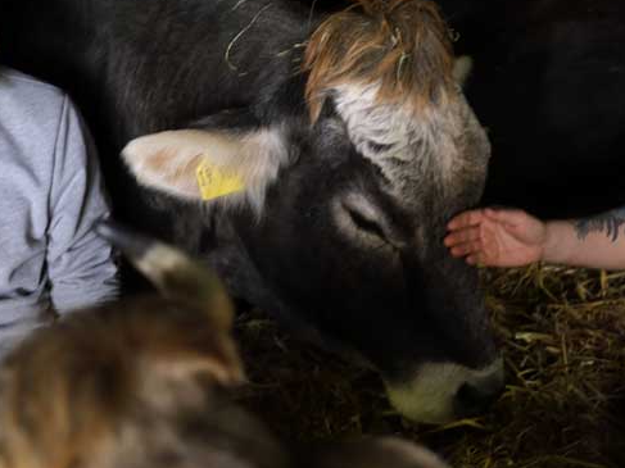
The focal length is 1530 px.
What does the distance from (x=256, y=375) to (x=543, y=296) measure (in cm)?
105

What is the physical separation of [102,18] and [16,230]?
4.10 feet

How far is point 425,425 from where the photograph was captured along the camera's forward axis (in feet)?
14.8

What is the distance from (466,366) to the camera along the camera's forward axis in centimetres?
429

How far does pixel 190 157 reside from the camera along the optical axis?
405 centimetres

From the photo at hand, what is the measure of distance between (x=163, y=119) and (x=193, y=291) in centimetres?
235

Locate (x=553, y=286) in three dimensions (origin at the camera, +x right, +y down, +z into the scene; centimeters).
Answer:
(82, 18, 520)

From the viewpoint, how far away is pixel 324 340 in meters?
4.54

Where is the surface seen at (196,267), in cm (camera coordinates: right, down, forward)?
(-17, 5, 232)

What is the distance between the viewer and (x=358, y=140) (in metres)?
4.07

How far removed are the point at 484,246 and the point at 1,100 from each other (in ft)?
4.34

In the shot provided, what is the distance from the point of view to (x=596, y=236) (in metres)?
4.04

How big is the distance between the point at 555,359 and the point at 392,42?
138 cm

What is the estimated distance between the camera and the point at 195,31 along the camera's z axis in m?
4.59

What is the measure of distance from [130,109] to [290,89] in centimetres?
64

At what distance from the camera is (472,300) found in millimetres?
4280

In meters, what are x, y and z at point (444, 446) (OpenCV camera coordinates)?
(0.39, 0.62, 4.48)

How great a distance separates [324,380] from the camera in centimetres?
473
